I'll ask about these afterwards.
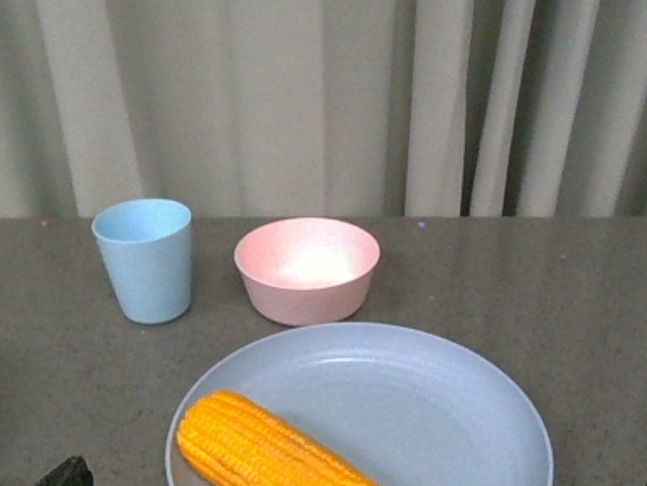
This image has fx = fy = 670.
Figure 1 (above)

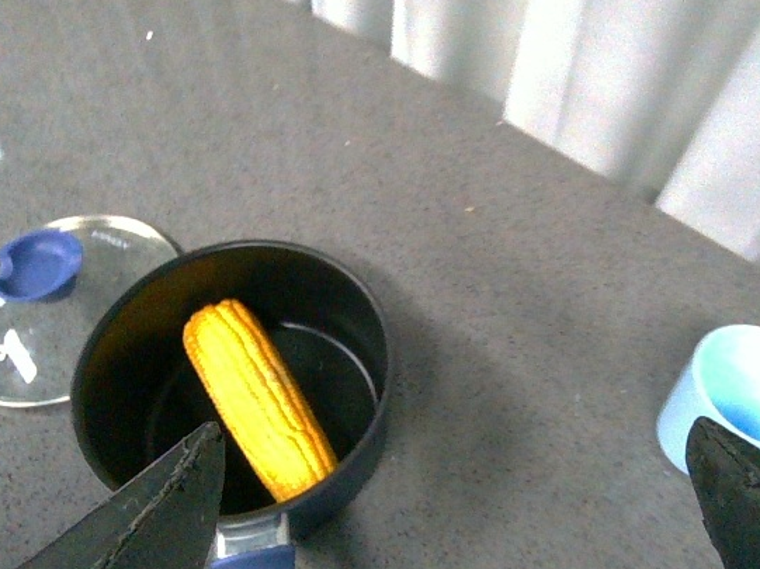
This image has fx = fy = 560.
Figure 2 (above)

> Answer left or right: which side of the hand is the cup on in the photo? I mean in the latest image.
right
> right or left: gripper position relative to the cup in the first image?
right
